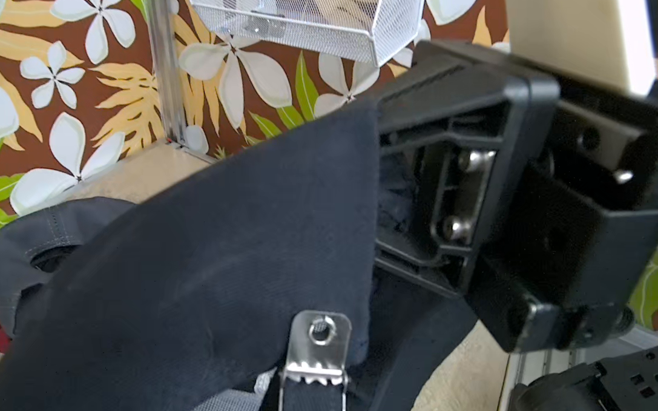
**distance the surface at 571,382 and the surface at 29,79
[m]**
0.768 m.

**Depth to the surface at 29,79, please. [m]**
0.603 m.

**From the camera's point of view, is the surface at 606,299 or the surface at 128,84 farther away?**
The surface at 128,84.

**Say the depth of the surface at 252,98. [m]**
0.765 m.

**whats closer to the camera the surface at 585,3 or the surface at 571,382**
The surface at 585,3.

